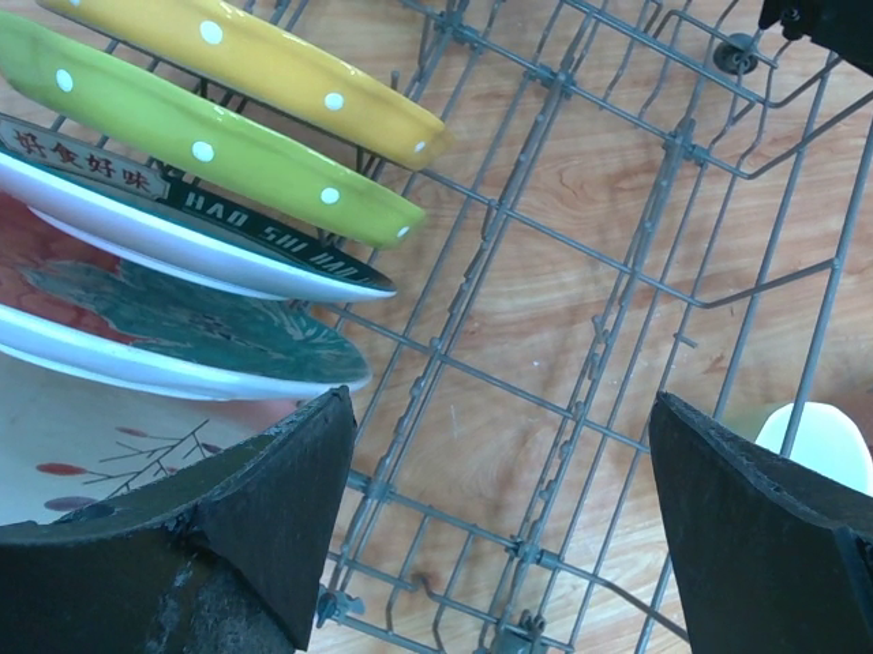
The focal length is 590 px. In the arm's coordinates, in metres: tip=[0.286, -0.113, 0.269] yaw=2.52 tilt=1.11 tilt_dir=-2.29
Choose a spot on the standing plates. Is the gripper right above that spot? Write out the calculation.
Standing plates: pixel (191, 136)
Where the gripper would land: (425, 434)
Gap right in the picture ≈ -0.098 m
Gap up in the picture ≈ 0.092 m
Picture right, in the arm's axes = (cos(yaw), sin(yaw)) = (cos(2.52), sin(2.52)) = (-0.813, 0.582)
Picture up, in the arm's axes = (-sin(yaw), cos(yaw)) = (-0.582, -0.813)
Move = gap right × picture right + gap up × picture up = -0.098 × (-0.813, 0.582) + 0.092 × (-0.582, -0.813) = (0.026, -0.132) m
New position = tip + move = (0.286, -0.113) + (0.026, -0.132) = (0.312, -0.245) m
Length of the move = √(0.026² + (-0.132)²) = 0.135 m
Lined up (within 0.02 m)? 0.135 ≥ 0.02, so no
